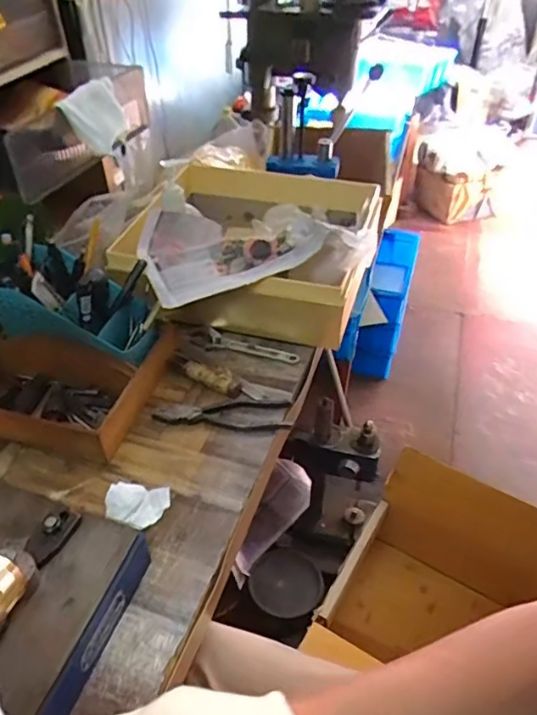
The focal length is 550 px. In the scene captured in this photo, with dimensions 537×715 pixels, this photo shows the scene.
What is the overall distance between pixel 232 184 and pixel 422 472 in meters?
0.538

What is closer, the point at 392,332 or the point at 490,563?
the point at 490,563

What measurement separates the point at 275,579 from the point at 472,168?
185.8 cm

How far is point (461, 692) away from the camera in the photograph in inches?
13.45

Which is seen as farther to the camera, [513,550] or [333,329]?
[513,550]

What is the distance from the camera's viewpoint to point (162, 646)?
43.4 centimetres

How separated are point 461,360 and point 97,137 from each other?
1.502 metres

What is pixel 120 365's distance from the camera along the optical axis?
61.1 centimetres

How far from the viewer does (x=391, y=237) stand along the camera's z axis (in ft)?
5.804

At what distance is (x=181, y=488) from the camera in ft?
1.823

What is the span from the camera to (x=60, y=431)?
0.566 meters

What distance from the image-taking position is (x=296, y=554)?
3.932 feet

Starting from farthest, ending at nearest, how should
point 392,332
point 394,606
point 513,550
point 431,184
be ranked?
point 431,184 > point 392,332 > point 394,606 > point 513,550

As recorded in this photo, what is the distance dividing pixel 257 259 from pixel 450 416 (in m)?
1.123

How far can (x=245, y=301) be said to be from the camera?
0.702 m

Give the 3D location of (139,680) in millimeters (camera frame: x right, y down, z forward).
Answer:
(-103, 257, 415)

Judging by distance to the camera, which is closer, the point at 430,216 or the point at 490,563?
the point at 490,563

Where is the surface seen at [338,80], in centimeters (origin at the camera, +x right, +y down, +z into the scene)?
(18.6, -74.0, 157.6)

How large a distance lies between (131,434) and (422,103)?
8.177 feet

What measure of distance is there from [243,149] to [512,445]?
116.1 cm

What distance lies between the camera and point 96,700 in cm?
40.1

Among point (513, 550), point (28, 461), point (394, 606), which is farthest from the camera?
point (394, 606)

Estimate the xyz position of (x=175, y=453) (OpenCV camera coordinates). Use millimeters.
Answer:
(-102, 105, 590)
